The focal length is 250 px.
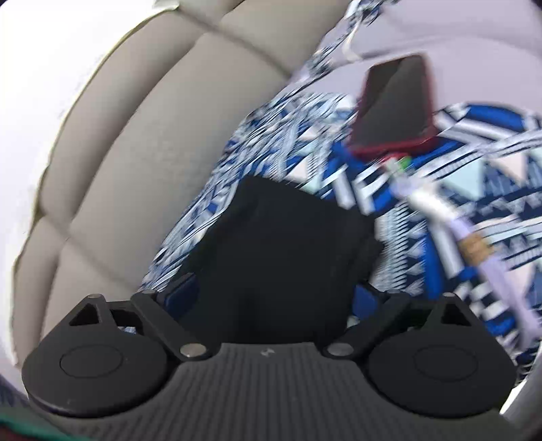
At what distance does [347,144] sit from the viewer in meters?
0.20

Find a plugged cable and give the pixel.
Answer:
(440, 210)

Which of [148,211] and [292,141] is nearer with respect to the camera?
[292,141]

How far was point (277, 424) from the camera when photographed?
0.03 meters

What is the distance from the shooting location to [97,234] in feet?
1.68

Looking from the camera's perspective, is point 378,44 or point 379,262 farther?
point 378,44

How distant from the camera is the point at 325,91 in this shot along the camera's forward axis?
337 mm

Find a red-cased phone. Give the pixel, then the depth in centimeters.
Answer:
(396, 105), 18.8 centimeters

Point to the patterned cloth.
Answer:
(491, 189)

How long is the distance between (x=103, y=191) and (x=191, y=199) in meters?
0.22

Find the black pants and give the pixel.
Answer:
(288, 244)

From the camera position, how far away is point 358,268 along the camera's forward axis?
0.452ft

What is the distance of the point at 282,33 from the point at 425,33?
0.42m

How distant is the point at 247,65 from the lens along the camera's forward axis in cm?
53.0

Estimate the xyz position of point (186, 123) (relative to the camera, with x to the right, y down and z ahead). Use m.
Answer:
(-0.177, -0.198, 0.503)

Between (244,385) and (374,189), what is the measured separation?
0.16 m

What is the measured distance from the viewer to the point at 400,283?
12.7 cm

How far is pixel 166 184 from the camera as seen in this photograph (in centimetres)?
51.5

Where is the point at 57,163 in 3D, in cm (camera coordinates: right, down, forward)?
(-53.2, -13.1, 46.4)

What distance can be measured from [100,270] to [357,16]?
839mm

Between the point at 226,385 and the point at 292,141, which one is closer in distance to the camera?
the point at 226,385
